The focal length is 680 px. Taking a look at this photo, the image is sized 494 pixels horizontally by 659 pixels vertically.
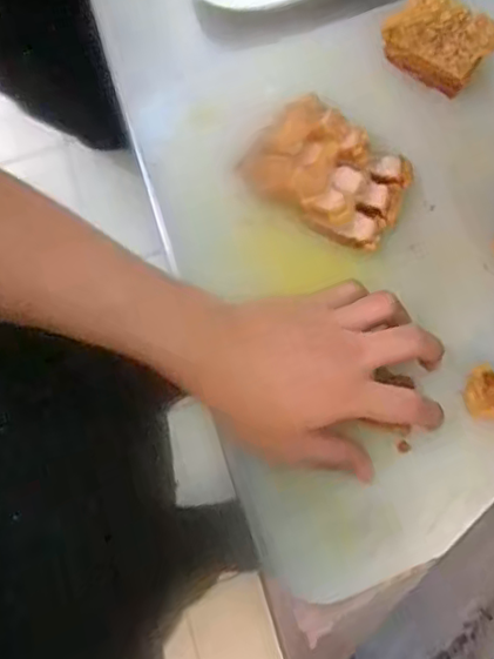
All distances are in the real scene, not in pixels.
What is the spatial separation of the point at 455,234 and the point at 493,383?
0.364 feet

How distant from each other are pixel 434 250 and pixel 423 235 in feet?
0.048

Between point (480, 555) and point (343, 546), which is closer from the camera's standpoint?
point (480, 555)

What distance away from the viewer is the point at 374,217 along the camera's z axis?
493 millimetres

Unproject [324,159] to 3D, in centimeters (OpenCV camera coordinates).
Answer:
(5.6, -12.2, 47.6)

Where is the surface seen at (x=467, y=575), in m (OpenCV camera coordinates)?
(0.126, 0.132, 0.418)

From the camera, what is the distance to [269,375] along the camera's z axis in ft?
1.417

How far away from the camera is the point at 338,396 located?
43.6 cm

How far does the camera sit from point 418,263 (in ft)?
1.686

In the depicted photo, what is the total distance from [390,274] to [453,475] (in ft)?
0.472

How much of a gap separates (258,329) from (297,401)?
0.049 metres

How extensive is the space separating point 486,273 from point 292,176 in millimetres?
163

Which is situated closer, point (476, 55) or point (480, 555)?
point (480, 555)

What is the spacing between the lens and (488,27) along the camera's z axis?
45.8cm

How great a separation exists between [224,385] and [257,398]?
0.85 inches

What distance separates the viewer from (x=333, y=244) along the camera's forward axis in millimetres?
530

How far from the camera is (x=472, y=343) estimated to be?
0.495 m

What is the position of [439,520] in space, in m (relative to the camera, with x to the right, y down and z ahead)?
(0.129, 0.121, 0.484)

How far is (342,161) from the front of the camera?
1.571 feet

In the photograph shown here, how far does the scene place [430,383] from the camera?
1.625 feet
